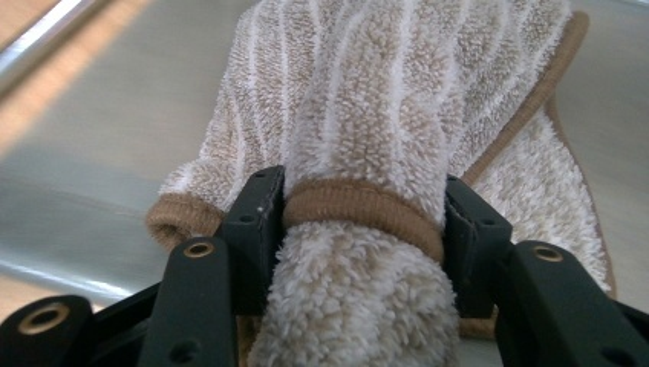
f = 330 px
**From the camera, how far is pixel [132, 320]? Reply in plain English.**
About 6.4 cm.

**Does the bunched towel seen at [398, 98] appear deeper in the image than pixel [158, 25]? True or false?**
False

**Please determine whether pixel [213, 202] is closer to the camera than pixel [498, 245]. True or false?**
False

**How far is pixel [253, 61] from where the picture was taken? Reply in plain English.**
12.7 cm or so.

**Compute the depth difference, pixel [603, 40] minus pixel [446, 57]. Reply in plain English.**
My estimate is 9.3 cm.

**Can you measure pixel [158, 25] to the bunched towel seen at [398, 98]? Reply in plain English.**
The distance is about 14.0 cm.

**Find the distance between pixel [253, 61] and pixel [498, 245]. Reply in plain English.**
About 10.4 cm, straight-line.

